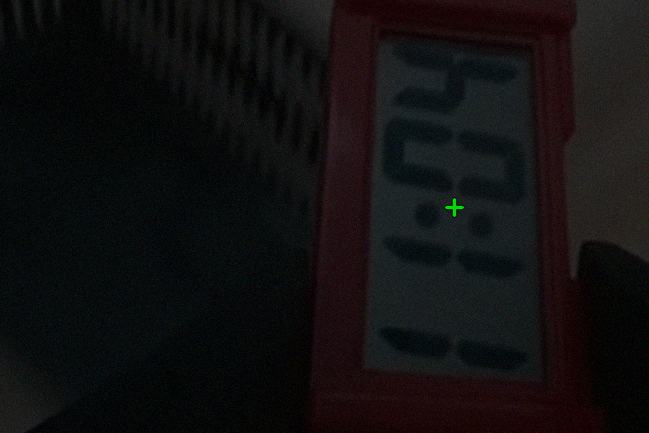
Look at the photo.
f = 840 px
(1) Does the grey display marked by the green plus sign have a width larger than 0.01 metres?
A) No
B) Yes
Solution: B)
